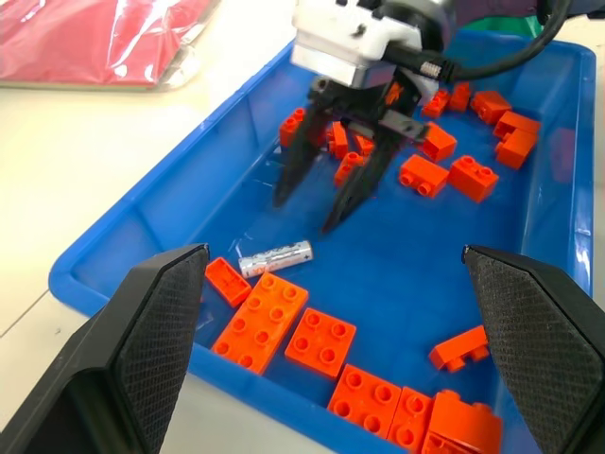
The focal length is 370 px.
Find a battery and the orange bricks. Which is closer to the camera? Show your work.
Battery: pixel (275, 256), depth ≈ 23.4 cm
Orange bricks: pixel (261, 323), depth ≈ 20.5 cm
Compare the depths: 20.5 < 23.4
Answer: orange bricks
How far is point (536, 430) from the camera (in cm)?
7.1
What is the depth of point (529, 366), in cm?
7.3
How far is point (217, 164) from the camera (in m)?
0.261
